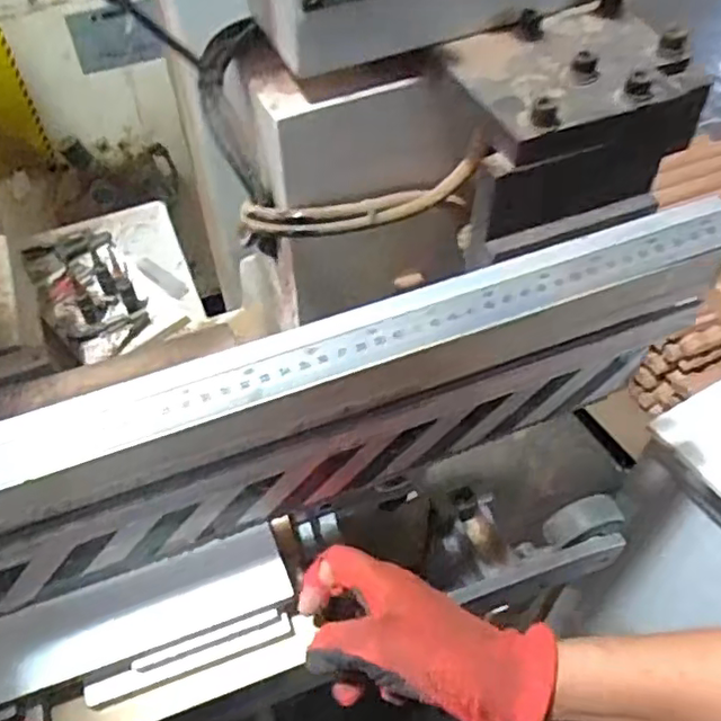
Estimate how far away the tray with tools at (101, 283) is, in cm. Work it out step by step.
Edge pixels: (38, 313), (187, 261)
True size: about 19.5 cm
Size in the image = sqrt((187 - 38)^2 + (313 - 261)^2) = 158 px
Focal length: about 680 px
Depth = focal length * true size / size in the image = 680 * 19.5 / 158 = 83.9 cm
